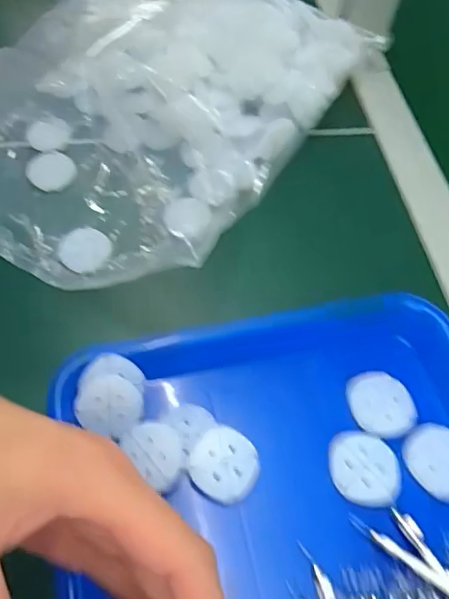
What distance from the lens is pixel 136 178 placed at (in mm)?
428

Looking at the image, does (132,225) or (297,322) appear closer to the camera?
(297,322)

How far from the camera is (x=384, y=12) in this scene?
60.2 centimetres

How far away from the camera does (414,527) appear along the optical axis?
0.287m

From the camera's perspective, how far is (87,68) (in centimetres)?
45.9

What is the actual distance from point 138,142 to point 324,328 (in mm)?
237

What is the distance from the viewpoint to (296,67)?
1.437 ft

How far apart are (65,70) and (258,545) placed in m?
0.413

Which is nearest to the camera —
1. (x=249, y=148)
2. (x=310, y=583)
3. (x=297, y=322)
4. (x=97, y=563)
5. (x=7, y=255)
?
(x=97, y=563)

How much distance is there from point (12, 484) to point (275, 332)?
0.187 metres

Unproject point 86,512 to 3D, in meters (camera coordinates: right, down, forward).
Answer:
(-0.045, 0.069, 0.174)

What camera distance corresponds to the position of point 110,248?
0.384 metres

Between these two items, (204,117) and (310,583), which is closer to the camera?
(310,583)

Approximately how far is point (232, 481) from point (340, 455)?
0.061 metres

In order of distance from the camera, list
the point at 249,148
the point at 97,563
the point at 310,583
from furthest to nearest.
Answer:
the point at 249,148
the point at 310,583
the point at 97,563

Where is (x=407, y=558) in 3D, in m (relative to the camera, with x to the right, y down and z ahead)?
(0.089, 0.126, 0.275)

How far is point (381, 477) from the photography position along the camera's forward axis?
0.302 meters

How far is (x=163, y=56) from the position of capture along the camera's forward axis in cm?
44.0

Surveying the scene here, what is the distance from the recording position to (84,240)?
0.385 meters

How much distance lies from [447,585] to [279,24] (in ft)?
1.396

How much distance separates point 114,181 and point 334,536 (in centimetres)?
29.6

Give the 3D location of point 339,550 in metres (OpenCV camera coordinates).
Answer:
(0.057, 0.126, 0.281)

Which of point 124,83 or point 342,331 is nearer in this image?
point 342,331
